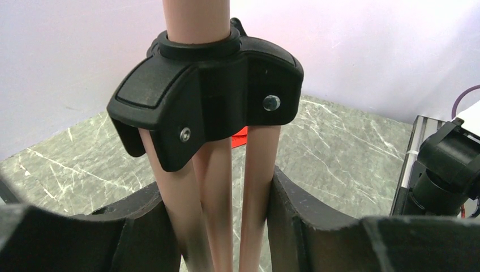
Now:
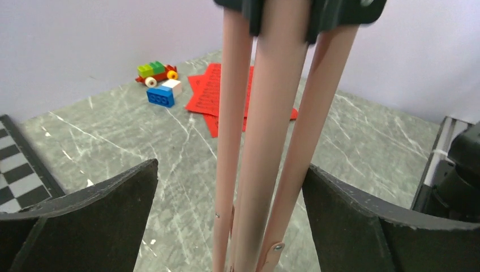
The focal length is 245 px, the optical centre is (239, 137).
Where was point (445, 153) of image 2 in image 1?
[417, 155]
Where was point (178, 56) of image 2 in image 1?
hidden
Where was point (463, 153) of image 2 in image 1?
[428, 159]
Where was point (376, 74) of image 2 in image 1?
[350, 80]
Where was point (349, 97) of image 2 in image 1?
[326, 104]
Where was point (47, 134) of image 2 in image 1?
[27, 173]
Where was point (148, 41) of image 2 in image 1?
[124, 66]
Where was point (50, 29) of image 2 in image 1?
[20, 66]
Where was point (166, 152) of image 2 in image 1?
[150, 180]
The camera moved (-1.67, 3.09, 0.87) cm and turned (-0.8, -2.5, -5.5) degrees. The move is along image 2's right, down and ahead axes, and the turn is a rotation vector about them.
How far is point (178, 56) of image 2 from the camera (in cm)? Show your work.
Same point in image 1: hidden, so can't triangulate
Estimated depth ≈ 77.1 cm
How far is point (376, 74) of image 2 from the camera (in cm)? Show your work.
Same point in image 1: (350, 80)
Lens distortion: small
With the camera's turn undone = (350, 80) rotated by (0.8, 2.5, 5.5) degrees = (369, 87)
Disparity in y = 87 - 74 = 13 px
Pixels from centre = 87 - 137 = -50 px
Depth = (focal length · move down - pixels from centre · move ahead) / disparity = (245 · 3.09 - (-50) · 0.87) / 13 = (757.05 - (-43.5)) / 13 = 800.55 / 13 = 61.6 cm
